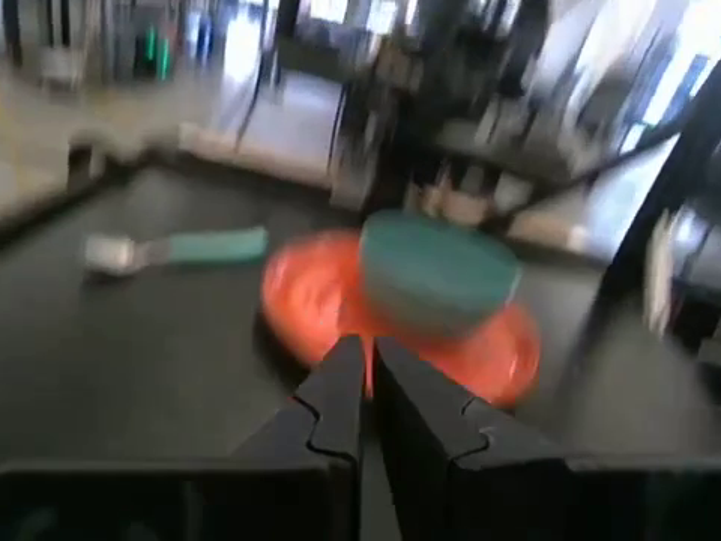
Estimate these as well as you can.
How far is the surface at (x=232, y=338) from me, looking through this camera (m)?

0.421

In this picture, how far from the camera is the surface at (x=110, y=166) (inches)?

25.4

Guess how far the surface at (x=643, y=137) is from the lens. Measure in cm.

66.2

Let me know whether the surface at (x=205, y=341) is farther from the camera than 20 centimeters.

yes

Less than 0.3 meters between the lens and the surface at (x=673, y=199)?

no

